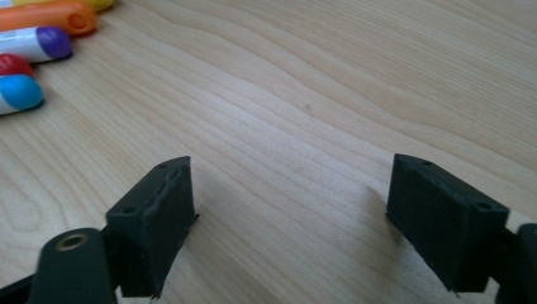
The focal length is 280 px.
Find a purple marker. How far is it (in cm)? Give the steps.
Pixel: (38, 44)
Endpoints: (36, 27), (36, 62)
Size in pixels = 62 - 27 = 35 px
Actual size ≈ 1.6 cm
Depth = focal length * actual size / size in pixels = 280 * 1.6 / 35 = 12.8 cm
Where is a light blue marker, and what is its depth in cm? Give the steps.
Pixel: (19, 94)
Endpoints: (22, 75), (22, 110)
Size in pixels = 110 - 75 = 35 px
Actual size ≈ 1.6 cm
Depth = focal length * actual size / size in pixels = 280 * 1.6 / 35 = 12.8 cm
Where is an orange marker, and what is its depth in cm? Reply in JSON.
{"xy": [47, 18], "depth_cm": 13.7}
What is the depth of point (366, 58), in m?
0.142
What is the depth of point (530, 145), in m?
0.117
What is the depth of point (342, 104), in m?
0.128
